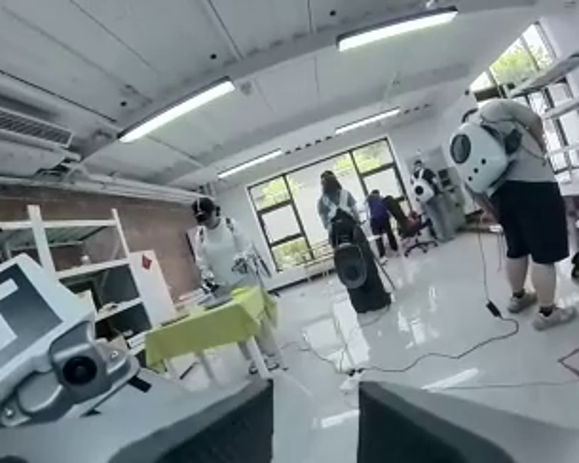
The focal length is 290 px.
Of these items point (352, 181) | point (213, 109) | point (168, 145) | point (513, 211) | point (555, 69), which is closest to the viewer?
point (513, 211)

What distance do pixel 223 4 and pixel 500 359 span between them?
3.012 metres

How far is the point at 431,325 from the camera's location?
2106 mm

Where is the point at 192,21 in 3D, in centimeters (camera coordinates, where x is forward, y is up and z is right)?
(190.0, 159.4, -76.5)

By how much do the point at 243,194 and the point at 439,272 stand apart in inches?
142.45

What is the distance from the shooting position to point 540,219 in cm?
127.4

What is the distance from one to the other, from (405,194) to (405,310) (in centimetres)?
289.3

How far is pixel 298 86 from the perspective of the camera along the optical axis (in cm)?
343.0

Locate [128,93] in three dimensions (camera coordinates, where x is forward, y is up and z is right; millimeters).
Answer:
(2433, 1293, -1536)

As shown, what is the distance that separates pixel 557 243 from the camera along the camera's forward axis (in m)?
1.237

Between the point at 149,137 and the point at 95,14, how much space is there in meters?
1.985

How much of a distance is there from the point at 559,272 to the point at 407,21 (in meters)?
2.532

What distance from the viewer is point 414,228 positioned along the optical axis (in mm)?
4779

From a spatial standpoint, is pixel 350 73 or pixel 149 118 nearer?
pixel 149 118

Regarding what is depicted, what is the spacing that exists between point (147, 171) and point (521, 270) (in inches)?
193.94

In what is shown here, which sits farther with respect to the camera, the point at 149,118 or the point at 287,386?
the point at 149,118

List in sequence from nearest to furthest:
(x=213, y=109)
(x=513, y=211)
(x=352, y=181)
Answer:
(x=513, y=211), (x=213, y=109), (x=352, y=181)

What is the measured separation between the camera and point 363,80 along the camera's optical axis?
373.6 centimetres

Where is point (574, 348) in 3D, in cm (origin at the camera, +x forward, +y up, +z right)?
(103.3, -61.9, 149.9)

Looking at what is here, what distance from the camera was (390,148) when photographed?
4892mm

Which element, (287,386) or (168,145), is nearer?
(287,386)

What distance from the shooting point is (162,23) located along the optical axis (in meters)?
1.804

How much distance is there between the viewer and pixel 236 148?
4.514m
